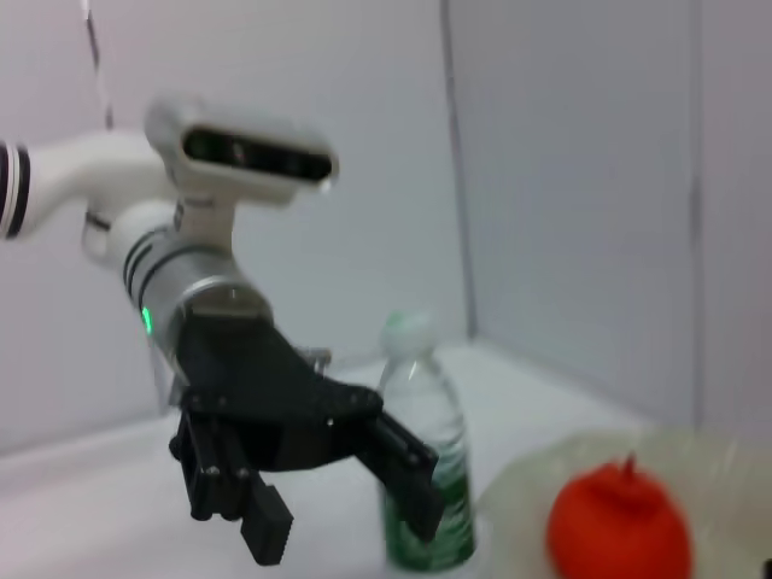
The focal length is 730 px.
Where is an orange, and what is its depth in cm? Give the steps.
Position in the image: (618, 531)
Edges: (549, 516), (683, 516)
Span in pixels = 683 − 549 = 134 px
Real span ≈ 7.8 cm
Depth = focal length × real span ÷ span in pixels = 730 × 7.8 ÷ 134 = 42.5 cm
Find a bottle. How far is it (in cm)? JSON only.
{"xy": [454, 509], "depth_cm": 44.0}
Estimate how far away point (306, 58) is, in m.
0.850
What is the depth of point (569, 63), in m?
0.691
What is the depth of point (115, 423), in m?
0.856
